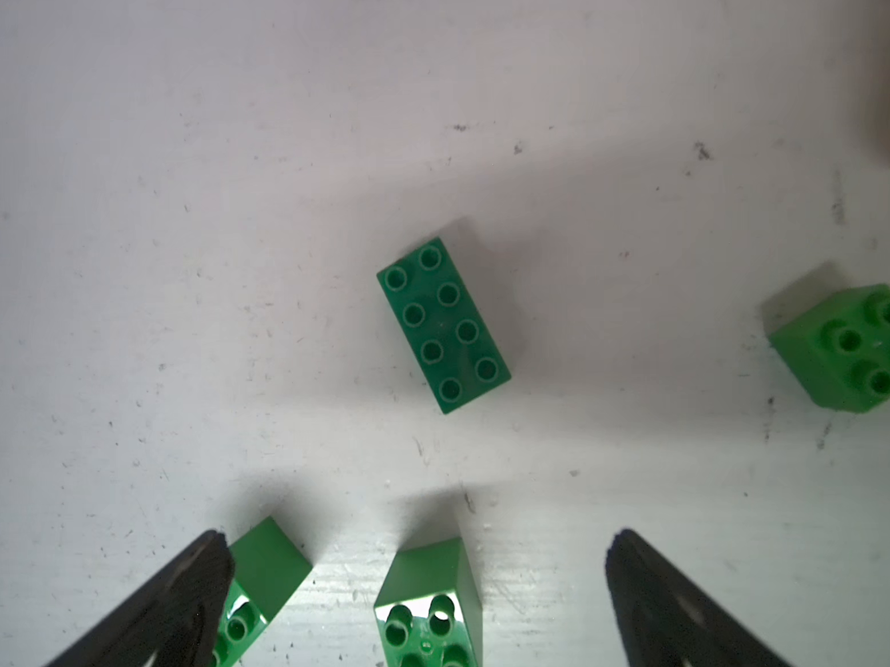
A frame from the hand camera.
forward distance from the fingertips along the gripper's pointing direction to the small green brick at (426, 602):
0.8 inches
claw alignment to the small green brick at (426, 602):
0.1 inches to the right, then 2.1 inches down
